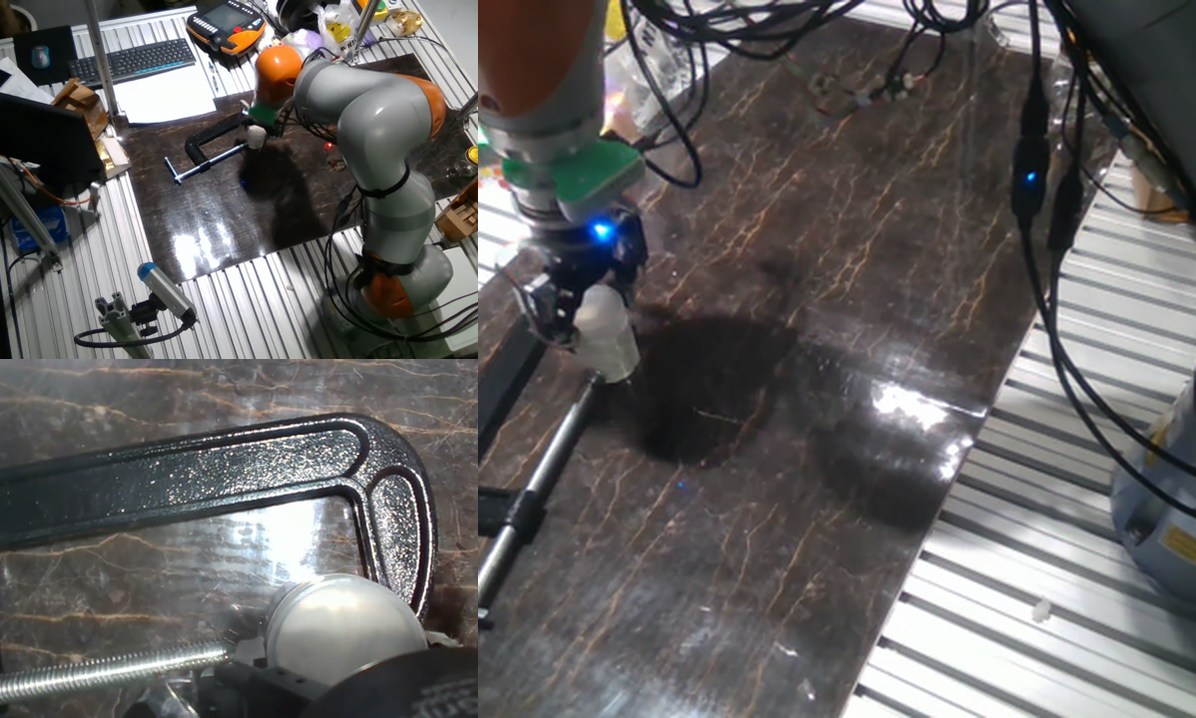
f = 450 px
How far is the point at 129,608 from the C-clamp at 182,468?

8.8 cm.

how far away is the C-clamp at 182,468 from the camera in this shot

26.3 cm.

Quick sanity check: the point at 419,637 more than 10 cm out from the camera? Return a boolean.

True

